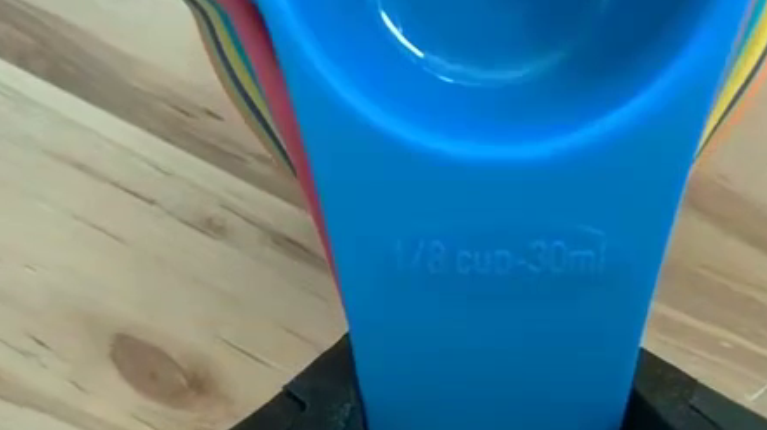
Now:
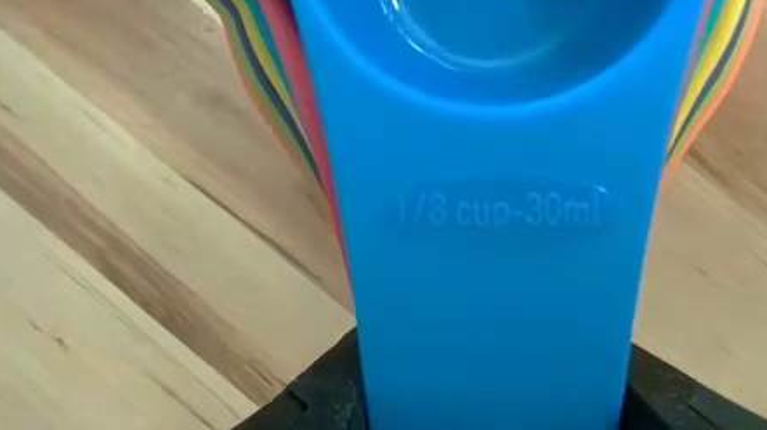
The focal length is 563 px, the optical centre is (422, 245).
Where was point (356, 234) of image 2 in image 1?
moved
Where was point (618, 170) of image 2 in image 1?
moved
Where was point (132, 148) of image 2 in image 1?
out of view
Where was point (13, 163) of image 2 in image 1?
out of view
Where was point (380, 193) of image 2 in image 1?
moved
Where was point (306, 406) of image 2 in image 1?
on the gripper
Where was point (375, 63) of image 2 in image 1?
moved
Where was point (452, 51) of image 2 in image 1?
moved
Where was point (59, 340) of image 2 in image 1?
out of view
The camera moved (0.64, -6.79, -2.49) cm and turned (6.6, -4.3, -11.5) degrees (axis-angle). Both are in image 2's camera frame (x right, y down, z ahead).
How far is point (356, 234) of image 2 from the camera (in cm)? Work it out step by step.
Match in image 1: it moved, so can't triangulate
Estimated depth ≈ 6.9 cm
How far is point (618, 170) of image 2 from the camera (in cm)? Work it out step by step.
Match in image 1: it moved, so can't triangulate
Estimated depth ≈ 6.6 cm
